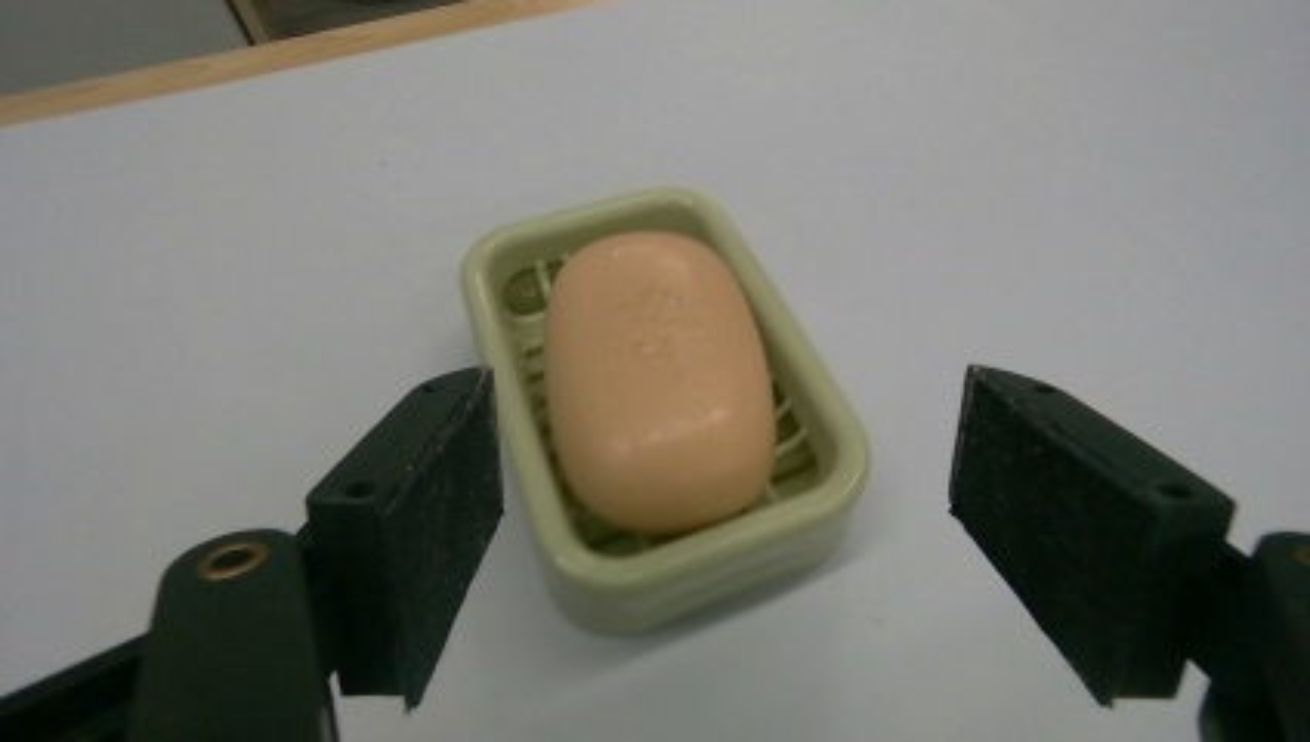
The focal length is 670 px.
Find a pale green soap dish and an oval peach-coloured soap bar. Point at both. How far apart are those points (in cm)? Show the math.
Pale green soap dish: at (634, 579), depth: about 14.6 cm
Oval peach-coloured soap bar: at (656, 366), depth: about 16.2 cm
Offset in the image plane: about 4.7 cm
Depth offset = 16.2 - 14.6 = 1.6 cm
Total distance = sqrt(offset in the image plane^2 + depth offset^2) = sqrt(4.7^2 + 1.6^2) = 5.0 cm
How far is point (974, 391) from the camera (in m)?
0.095
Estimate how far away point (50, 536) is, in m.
0.184
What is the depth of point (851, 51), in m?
0.327
